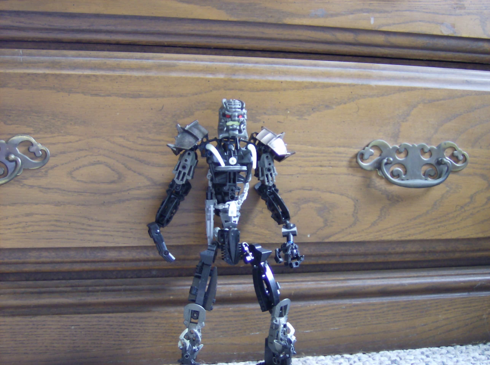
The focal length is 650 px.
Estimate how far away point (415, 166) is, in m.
0.82
